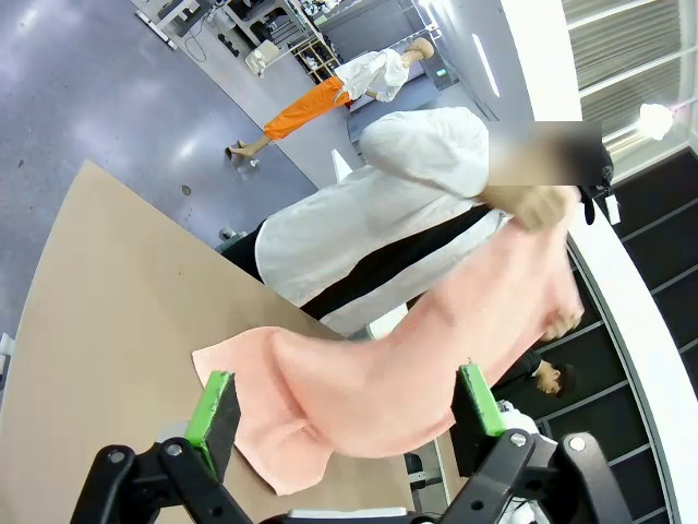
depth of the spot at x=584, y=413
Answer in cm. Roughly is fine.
386 cm
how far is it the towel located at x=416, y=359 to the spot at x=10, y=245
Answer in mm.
1430 mm
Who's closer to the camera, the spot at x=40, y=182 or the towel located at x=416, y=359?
The towel located at x=416, y=359
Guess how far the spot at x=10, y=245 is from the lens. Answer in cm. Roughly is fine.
107 cm
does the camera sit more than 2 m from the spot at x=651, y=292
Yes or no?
Yes
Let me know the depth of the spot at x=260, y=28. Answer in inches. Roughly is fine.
173 in
